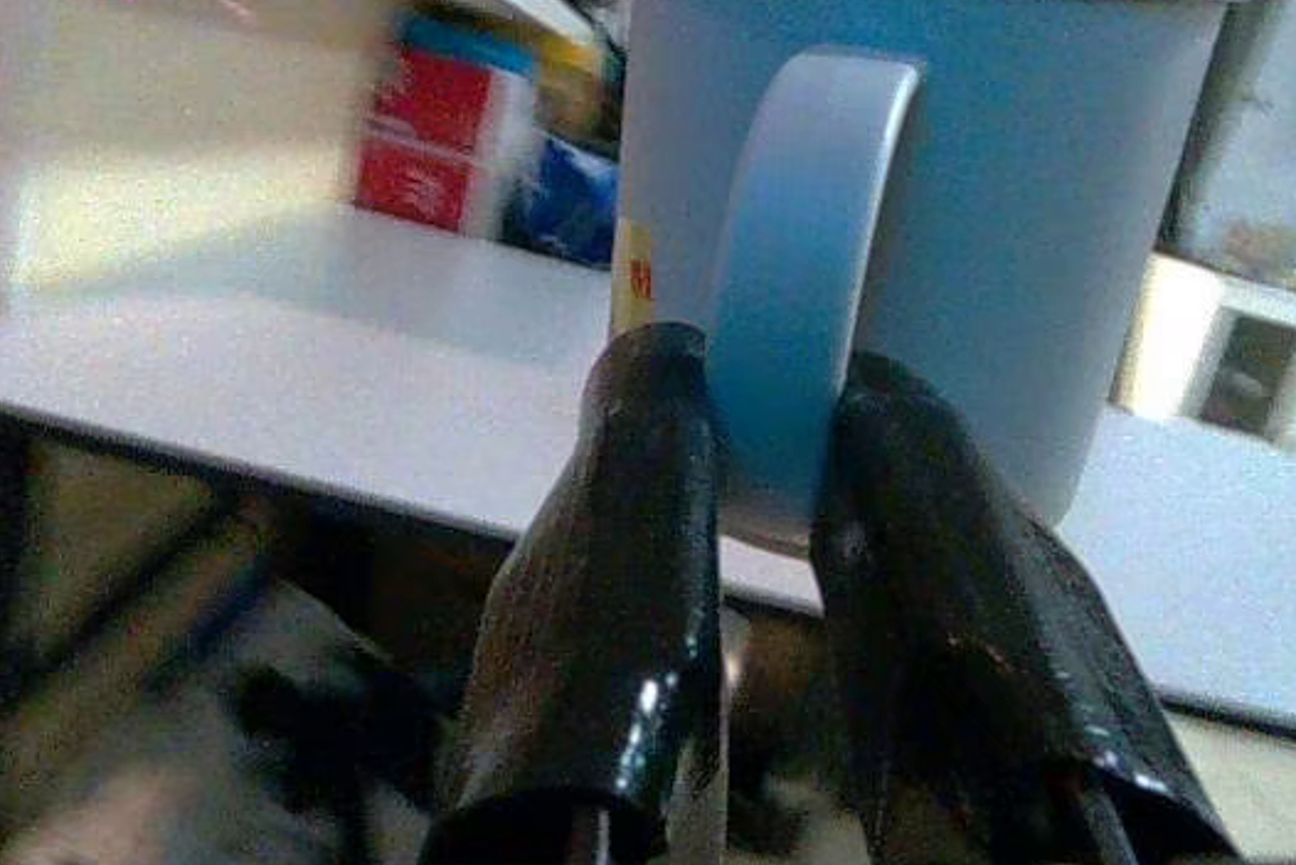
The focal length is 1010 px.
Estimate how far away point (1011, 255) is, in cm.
11.2
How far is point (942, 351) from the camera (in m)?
0.12
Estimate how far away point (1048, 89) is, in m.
0.10
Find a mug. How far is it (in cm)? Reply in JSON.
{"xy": [863, 94], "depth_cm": 9.3}
